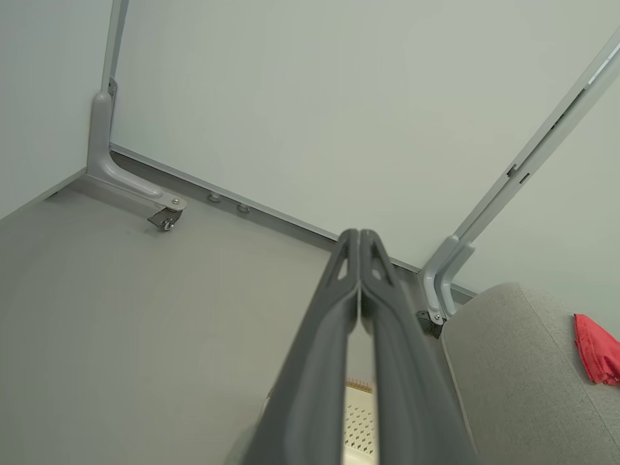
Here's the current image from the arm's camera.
the spot at <107, 112> distance from viewpoint = 663 millimeters
nearer item, the spot at <227, 39> vs the spot at <181, 235> = The spot at <227, 39>
the spot at <458, 332> depth (from camera) = 674 millimeters
the spot at <498, 134> z distance from camera = 741 millimeters
